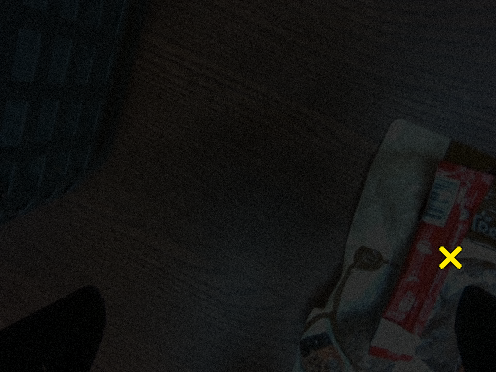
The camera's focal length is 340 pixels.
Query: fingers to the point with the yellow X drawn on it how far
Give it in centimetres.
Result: 18 cm.
